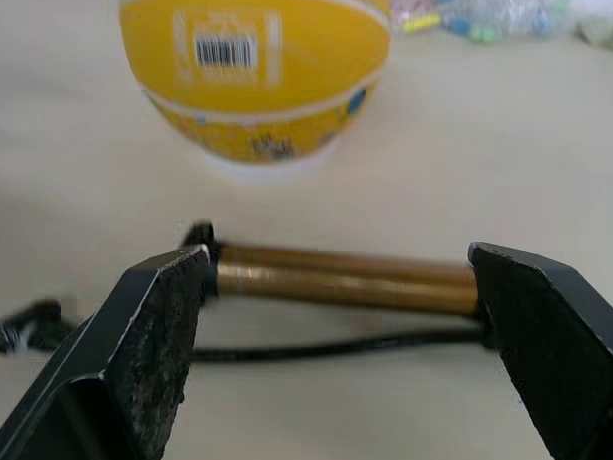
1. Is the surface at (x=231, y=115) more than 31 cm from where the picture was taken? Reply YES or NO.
NO.
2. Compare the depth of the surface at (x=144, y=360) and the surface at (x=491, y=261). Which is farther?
surface at (x=491, y=261)
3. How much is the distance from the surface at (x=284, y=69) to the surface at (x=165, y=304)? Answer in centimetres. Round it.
17
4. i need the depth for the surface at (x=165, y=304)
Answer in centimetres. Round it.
7
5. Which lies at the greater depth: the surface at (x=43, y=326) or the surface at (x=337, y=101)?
surface at (x=337, y=101)
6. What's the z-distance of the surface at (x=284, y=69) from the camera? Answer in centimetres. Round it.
21
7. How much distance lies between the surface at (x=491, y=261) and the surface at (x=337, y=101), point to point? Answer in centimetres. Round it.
17
